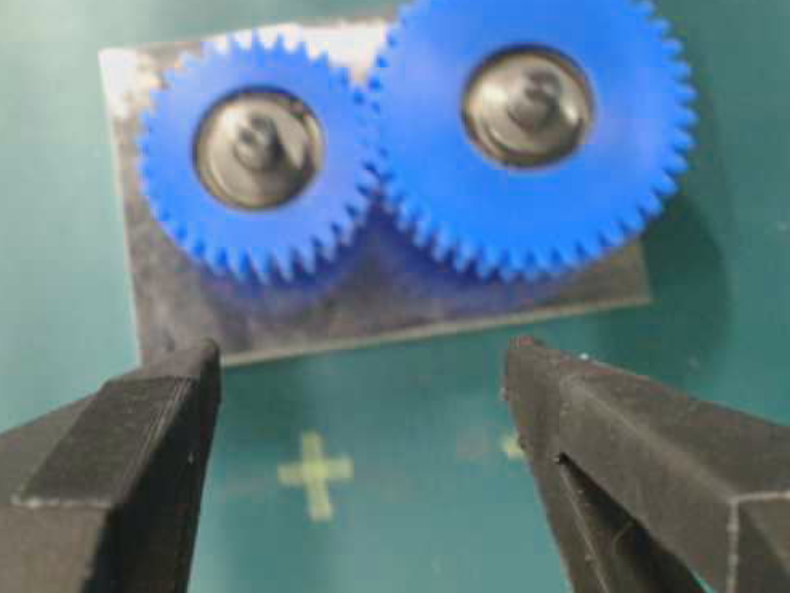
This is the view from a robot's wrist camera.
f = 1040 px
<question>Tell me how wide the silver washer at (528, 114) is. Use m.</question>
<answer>~0.033 m</answer>
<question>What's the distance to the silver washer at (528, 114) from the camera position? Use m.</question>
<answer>~0.262 m</answer>
